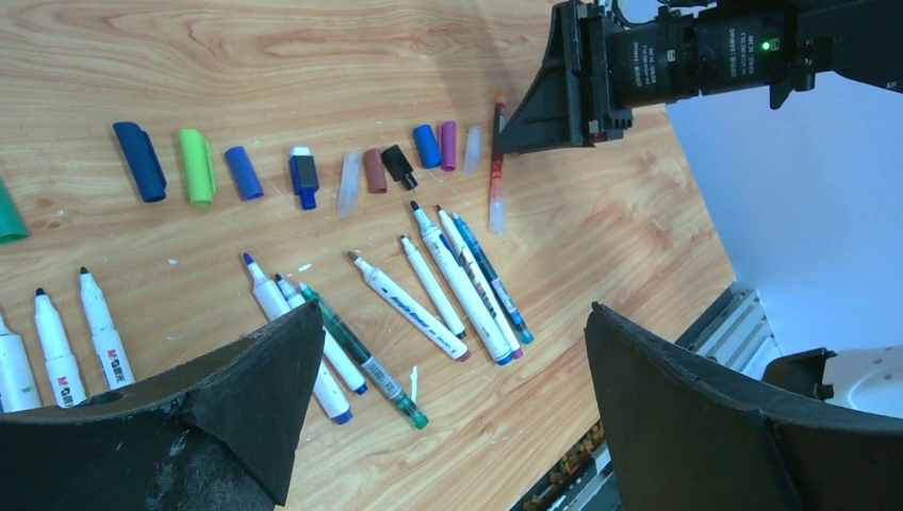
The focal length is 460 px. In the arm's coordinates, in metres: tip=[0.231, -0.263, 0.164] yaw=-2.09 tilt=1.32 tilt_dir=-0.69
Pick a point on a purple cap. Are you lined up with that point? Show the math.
Purple cap: pixel (449, 127)
Where the gripper would land, going straight down: (302, 368)
Offset right in the image: about 0.087 m
Offset up in the image: about 0.197 m
Image right, in the arm's axes = (cos(yaw), sin(yaw)) = (cos(-2.09), sin(-2.09)) = (-0.496, -0.868)
Image up, in the arm's axes = (-sin(yaw), cos(yaw)) = (0.868, -0.496)
Move = offset right * image right + offset up * image up = 0.087 * (-0.496, -0.868) + 0.197 * (0.868, -0.496) = (0.128, -0.173) m
Goal = tip + move = (0.231, -0.263) + (0.128, -0.173) = (0.359, -0.436) m
Distance to move = sqrt(0.128^2 + (-0.173)^2) = 0.215 m
Lined up (within 0.02 m)? 0.215 >= 0.02, so no
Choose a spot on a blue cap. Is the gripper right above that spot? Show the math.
Blue cap: pixel (236, 157)
Where the gripper would land, going straight down: (302, 368)
Offset right in the image: about -0.059 m
Offset up in the image: about 0.113 m
Image right, in the arm's axes = (cos(yaw), sin(yaw)) = (cos(-2.09), sin(-2.09)) = (-0.496, -0.868)
Image up, in the arm's axes = (-sin(yaw), cos(yaw)) = (0.868, -0.496)
Move = offset right * image right + offset up * image up = -0.059 * (-0.496, -0.868) + 0.113 * (0.868, -0.496) = (0.127, -0.005) m
Goal = tip + move = (0.231, -0.263) + (0.127, -0.005) = (0.358, -0.268) m
Distance to move = sqrt(0.127^2 + (-0.005)^2) = 0.127 m
Lined up (within 0.02 m)? 0.127 >= 0.02, so no
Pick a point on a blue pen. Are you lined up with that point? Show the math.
Blue pen: pixel (465, 231)
Where the gripper would land, going straight down: (302, 368)
Offset right in the image: about 0.108 m
Offset up in the image: about 0.113 m
Image right, in the arm's axes = (cos(yaw), sin(yaw)) = (cos(-2.09), sin(-2.09)) = (-0.496, -0.868)
Image up, in the arm's axes = (-sin(yaw), cos(yaw)) = (0.868, -0.496)
Move = offset right * image right + offset up * image up = 0.108 * (-0.496, -0.868) + 0.113 * (0.868, -0.496) = (0.045, -0.150) m
Goal = tip + move = (0.231, -0.263) + (0.045, -0.150) = (0.276, -0.413) m
Distance to move = sqrt(0.045^2 + (-0.150)^2) = 0.157 m
Lined up (within 0.02 m)? 0.157 >= 0.02, so no
